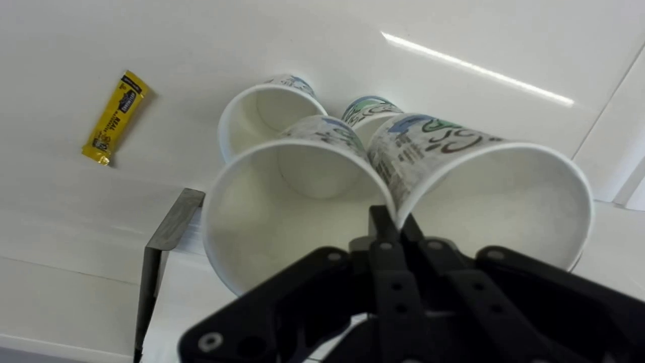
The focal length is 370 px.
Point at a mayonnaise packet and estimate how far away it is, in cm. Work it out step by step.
Position in the image: (131, 91)
Opposite edges: (103, 111), (126, 123)
Size in pixels = √((126 - 103)² + (123 - 111)²) = 26 px
Actual size ≈ 2.5 cm
Distance = focal length · actual size / size in pixels = 370 · 2.5 / 26 = 35.6 cm
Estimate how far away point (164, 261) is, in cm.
35.0
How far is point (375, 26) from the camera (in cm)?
34.6
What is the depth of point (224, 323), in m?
0.09
